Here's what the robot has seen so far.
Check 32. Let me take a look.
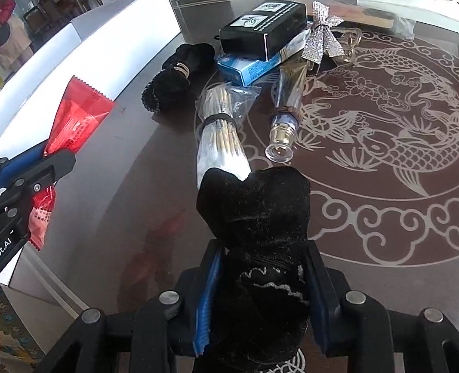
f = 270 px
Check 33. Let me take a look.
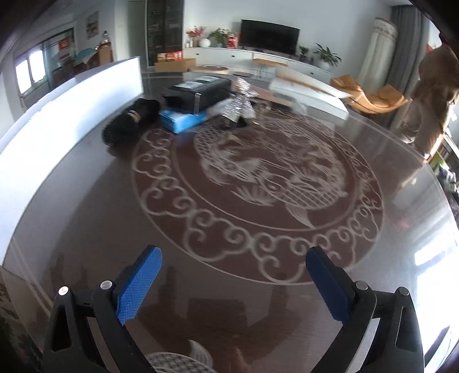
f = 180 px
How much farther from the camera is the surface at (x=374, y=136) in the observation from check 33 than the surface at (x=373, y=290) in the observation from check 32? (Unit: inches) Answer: 7.2 inches
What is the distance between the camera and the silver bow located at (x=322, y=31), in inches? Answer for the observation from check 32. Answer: about 8.8 inches
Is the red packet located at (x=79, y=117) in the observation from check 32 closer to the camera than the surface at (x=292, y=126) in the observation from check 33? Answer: yes
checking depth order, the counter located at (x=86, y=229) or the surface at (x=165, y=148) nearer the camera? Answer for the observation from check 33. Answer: the counter located at (x=86, y=229)
